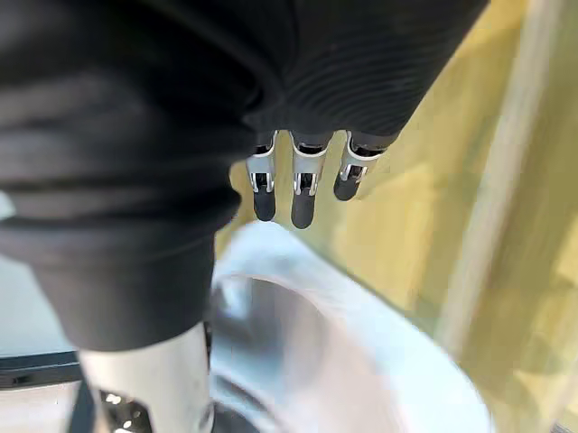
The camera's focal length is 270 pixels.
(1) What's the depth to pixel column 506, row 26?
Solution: 0.084 m
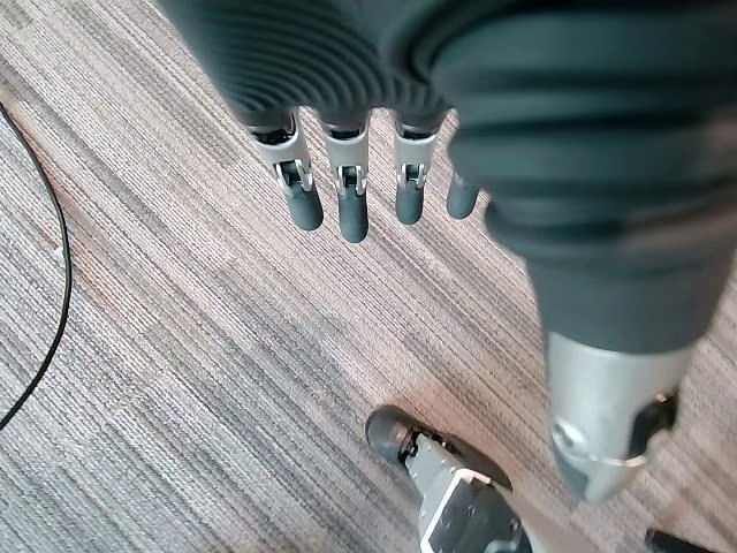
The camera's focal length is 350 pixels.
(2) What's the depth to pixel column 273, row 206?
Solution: 0.518 m
